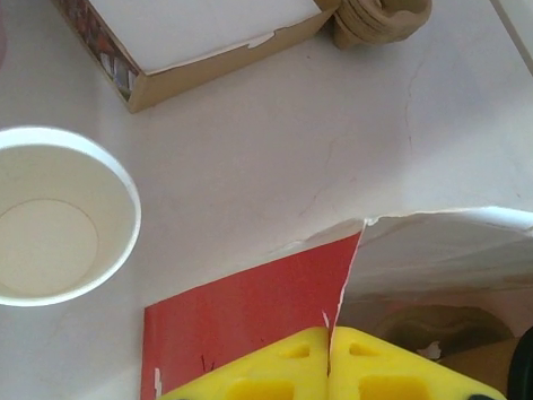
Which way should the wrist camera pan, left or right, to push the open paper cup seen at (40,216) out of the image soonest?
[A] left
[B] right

[B] right

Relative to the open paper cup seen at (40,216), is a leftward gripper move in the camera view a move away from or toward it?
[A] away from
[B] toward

[B] toward

